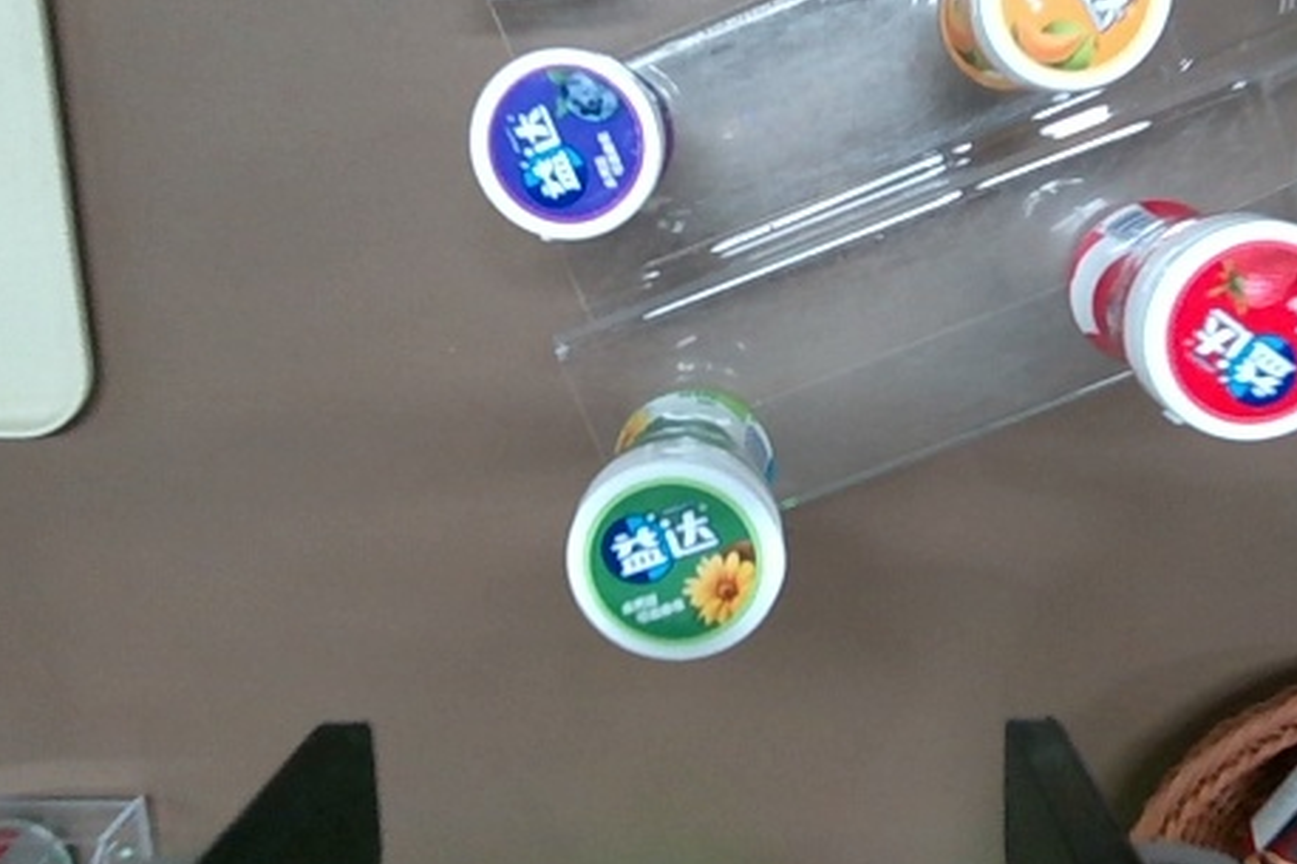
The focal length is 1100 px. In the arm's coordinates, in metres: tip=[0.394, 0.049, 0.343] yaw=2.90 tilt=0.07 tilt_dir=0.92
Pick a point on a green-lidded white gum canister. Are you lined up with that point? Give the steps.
Green-lidded white gum canister: pixel (675, 556)
Spot straight below the gripper: (745, 478)
Error right in the image ≈ -0.018 m
Error up in the image ≈ -0.019 m
Image right, in the arm's axes = (cos(yaw), sin(yaw)) = (cos(2.90), sin(2.90)) = (-0.971, 0.239)
Image up, in the arm's axes = (-sin(yaw), cos(yaw)) = (-0.239, -0.971)
Move = error right · image right + error up · image up = -0.018 · (-0.971, 0.239) + (-0.019) · (-0.239, -0.971) = (0.022, 0.014) m
Goal = tip + move = (0.394, 0.049) + (0.022, 0.014) = (0.416, 0.063) m
Distance to move = √(0.022² + 0.014²) = 0.026 m
Lined up (within 0.02 m)? 0.026 ≥ 0.02, so no
